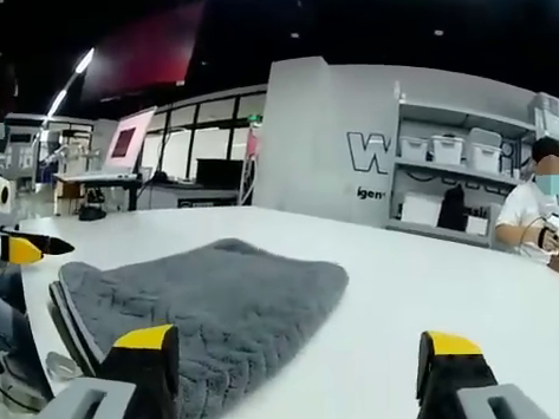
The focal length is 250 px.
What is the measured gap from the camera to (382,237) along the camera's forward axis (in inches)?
33.68

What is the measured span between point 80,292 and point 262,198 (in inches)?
115.98

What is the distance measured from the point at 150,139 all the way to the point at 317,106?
4.20 m

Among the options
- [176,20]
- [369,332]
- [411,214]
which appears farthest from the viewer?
[411,214]

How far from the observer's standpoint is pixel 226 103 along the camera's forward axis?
416.3cm

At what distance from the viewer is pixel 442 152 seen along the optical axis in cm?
180.4

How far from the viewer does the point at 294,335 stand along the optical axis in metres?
0.20

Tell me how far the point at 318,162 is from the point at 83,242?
276.8 centimetres

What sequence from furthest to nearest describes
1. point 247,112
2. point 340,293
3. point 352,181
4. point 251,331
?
point 247,112, point 352,181, point 340,293, point 251,331

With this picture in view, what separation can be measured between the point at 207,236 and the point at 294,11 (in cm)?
262.5

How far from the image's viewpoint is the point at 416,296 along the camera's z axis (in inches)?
13.40

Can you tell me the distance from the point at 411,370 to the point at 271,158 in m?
3.00

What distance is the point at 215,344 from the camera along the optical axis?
162 millimetres

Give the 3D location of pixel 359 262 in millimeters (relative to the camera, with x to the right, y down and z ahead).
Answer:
(174, 115, 514)

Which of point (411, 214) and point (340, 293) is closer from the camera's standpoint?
point (340, 293)

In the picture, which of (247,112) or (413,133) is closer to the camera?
(413,133)

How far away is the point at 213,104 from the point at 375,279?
15.263 feet

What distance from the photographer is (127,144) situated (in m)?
0.78

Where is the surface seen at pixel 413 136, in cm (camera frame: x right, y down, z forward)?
(145.3, -82.1, 237.9)

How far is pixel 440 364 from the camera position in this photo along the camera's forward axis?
0.06 m

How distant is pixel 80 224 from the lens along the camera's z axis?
517 millimetres

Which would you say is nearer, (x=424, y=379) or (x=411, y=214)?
(x=424, y=379)

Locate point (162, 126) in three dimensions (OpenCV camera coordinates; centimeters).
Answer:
(-263.1, -187.0, 495.7)
